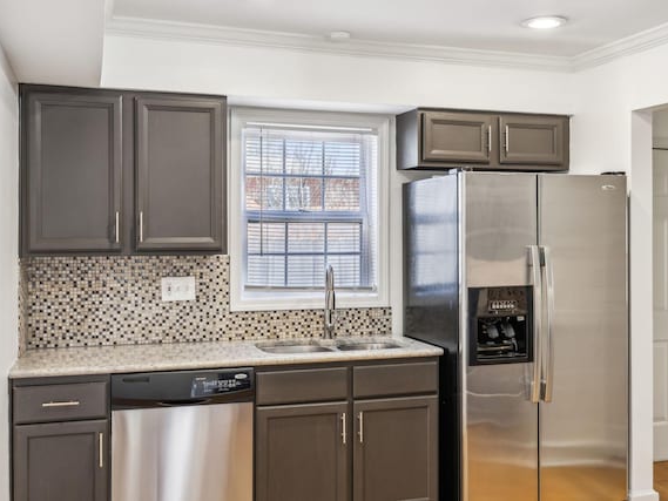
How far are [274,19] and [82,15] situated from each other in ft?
4.40

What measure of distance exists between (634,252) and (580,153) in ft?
2.19

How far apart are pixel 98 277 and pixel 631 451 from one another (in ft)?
9.69

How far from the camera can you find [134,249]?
3.56 metres

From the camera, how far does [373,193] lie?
4.28 metres

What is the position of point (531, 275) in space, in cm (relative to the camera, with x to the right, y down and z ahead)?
(99, 12, 369)

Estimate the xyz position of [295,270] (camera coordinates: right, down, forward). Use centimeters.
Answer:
(-22, 11, 417)

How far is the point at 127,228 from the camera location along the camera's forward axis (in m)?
3.54

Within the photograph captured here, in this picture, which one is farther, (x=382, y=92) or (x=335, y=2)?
(x=382, y=92)

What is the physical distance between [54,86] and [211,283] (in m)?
1.25

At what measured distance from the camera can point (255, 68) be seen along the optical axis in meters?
3.75

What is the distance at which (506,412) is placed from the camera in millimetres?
3674

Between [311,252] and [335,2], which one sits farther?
[311,252]

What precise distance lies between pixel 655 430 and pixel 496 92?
2.39 m

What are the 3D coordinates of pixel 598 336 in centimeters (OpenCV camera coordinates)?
(137, 44, 380)

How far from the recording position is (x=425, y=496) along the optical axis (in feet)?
12.1

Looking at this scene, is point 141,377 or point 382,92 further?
point 382,92

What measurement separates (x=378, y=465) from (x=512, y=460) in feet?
2.22

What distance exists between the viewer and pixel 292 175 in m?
4.15

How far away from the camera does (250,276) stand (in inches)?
161

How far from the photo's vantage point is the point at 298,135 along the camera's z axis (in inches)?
163
